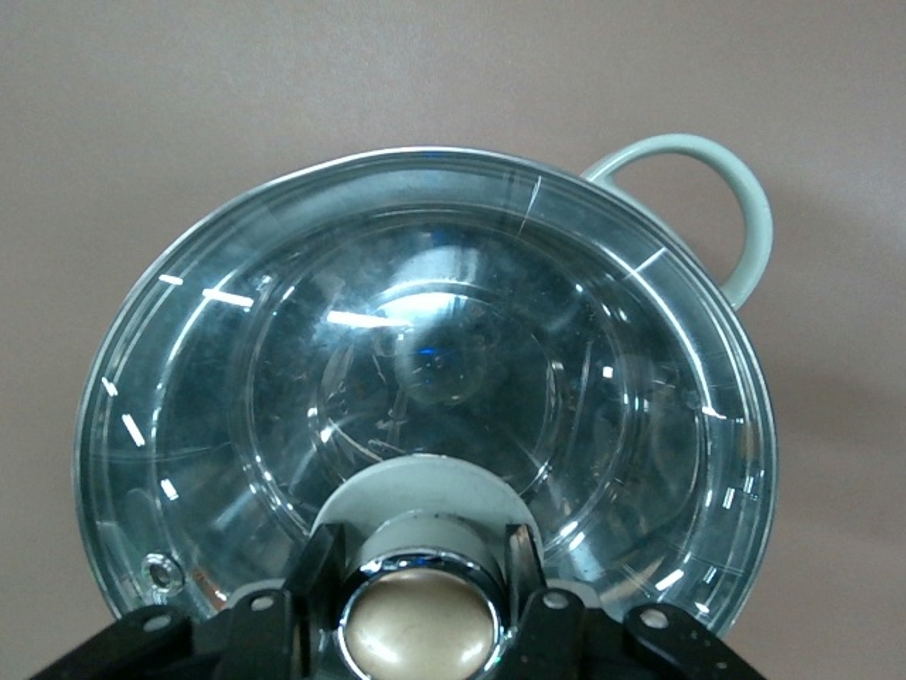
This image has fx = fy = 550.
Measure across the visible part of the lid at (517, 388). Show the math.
Real span ≈ 23.2 cm
Opposite edges: (89, 378), (764, 394)
Span in pixels = √((764 − 89)² + (394 − 378)²) = 675 px
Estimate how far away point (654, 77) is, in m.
0.283
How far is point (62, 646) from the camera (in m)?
0.359
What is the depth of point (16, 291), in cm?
30.0
